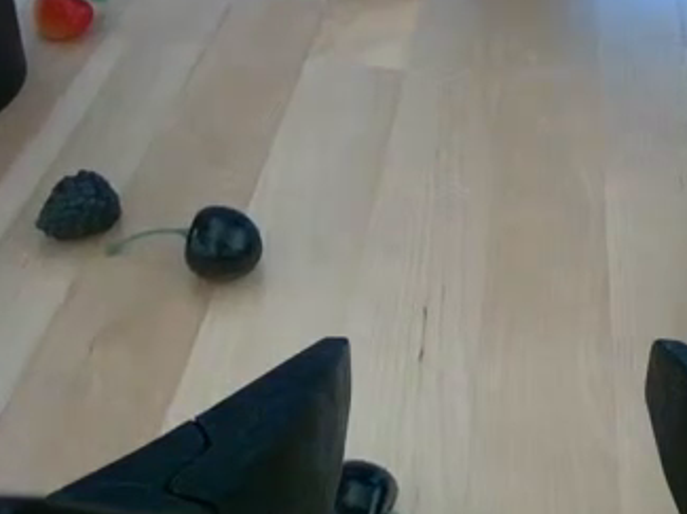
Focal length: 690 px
Input: If the robot collected items in top-down order as shown in the photo, which of the strawberry at [66, 7] or the blackberry would be collected later?
Output: the blackberry
Input: Suppose both were swapped for identical balls at the same spots. Which ball would appear larger, the dark cherry at [362, 502] or the strawberry at [66, 7]?
Output: the dark cherry
Input: Which side of the image is free of the blackberry, left or right?
Output: right
Input: Dragging the strawberry at [66, 7] to the right in the image: away from the centre or toward the centre?
Output: toward the centre
Input: Would a camera move just long enough to touch the strawberry at [66, 7] be too short to touch the dark cherry at [362, 502]?
Output: no
Input: If this photo were cut into a left photo and a right photo, which one, left or right, would the blackberry mostly fit into?
Output: left
